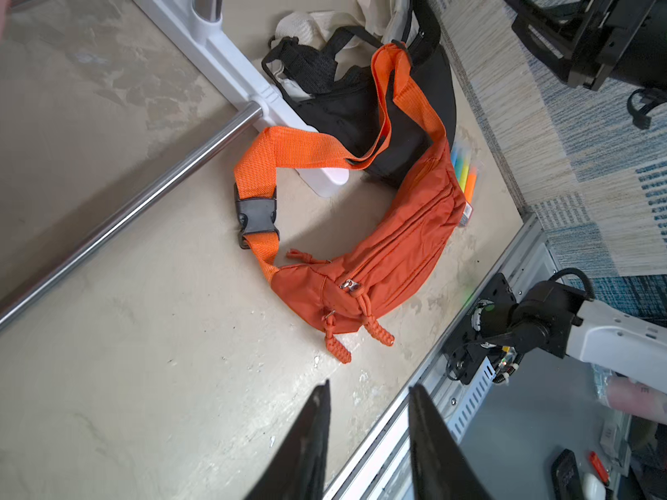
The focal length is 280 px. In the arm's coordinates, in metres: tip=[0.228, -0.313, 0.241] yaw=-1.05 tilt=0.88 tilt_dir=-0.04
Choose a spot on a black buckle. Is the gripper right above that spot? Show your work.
Black buckle: pixel (256, 211)
Going straight down, the gripper lands at: (372, 401)
Error right in the picture ≈ -0.010 m
Error up in the picture ≈ 0.126 m
Picture right, in the arm's axes = (cos(yaw), sin(yaw)) = (cos(-1.05), sin(-1.05)) = (0.498, -0.867)
Picture up, in the arm's axes = (-sin(yaw), cos(yaw)) = (0.867, 0.498)
Move = error right × picture right + error up × picture up = -0.010 × (0.498, -0.867) + 0.126 × (0.867, 0.498) = (0.104, 0.071) m
New position = tip + move = (0.228, -0.313) + (0.104, 0.071) = (0.332, -0.242) m
Length of the move = √(0.104² + 0.071²) = 0.126 m
Lined up (within 0.02 m)? 0.126 ≥ 0.02, so no
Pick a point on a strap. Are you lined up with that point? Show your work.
Strap: pixel (283, 148)
Going straight down, the gripper lands at: (372, 401)
Error right in the picture ≈ 0.006 m (measured in the arm's xy plane; from this camera angle, the point appears left of the landing spot)
Error up in the picture ≈ 0.183 m
Picture right, in the arm's axes = (cos(yaw), sin(yaw)) = (cos(-1.05), sin(-1.05)) = (0.498, -0.867)
Picture up, in the arm's axes = (-sin(yaw), cos(yaw)) = (0.867, 0.498)
Move = error right × picture right + error up × picture up = 0.006 × (0.498, -0.867) + 0.183 × (0.867, 0.498) = (0.162, 0.086) m
New position = tip + move = (0.228, -0.313) + (0.162, 0.086) = (0.390, -0.227) m
Length of the move = √(0.162² + 0.086²) = 0.183 m
Lined up (within 0.02 m)? 0.183 ≥ 0.02, so no
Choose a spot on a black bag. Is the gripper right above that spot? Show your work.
Black bag: pixel (342, 111)
Going straight down, the gripper lands at: (372, 401)
Error right in the picture ≈ 0.070 m (measured in the arm's xy plane; from this camera angle, the point appears left of the landing spot)
Error up in the picture ≈ 0.249 m
Picture right, in the arm's axes = (cos(yaw), sin(yaw)) = (cos(-1.05), sin(-1.05)) = (0.498, -0.867)
Picture up, in the arm's axes = (-sin(yaw), cos(yaw)) = (0.867, 0.498)
Move = error right × picture right + error up × picture up = 0.070 × (0.498, -0.867) + 0.249 × (0.867, 0.498) = (0.251, 0.063) m
New position = tip + move = (0.228, -0.313) + (0.251, 0.063) = (0.479, -0.250) m
Length of the move = √(0.251² + 0.063²) = 0.259 m
Lined up (within 0.02 m)? 0.259 ≥ 0.02, so no
